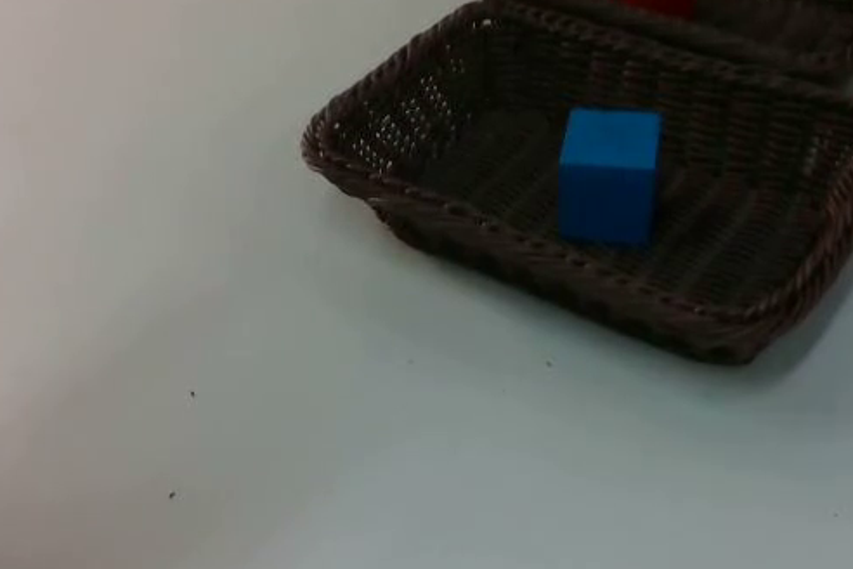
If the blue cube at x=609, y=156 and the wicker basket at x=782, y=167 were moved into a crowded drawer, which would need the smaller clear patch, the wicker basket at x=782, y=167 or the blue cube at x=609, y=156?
the blue cube
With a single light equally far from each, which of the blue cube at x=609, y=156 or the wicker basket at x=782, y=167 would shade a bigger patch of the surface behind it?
the wicker basket
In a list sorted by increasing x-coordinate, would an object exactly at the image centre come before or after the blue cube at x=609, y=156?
before
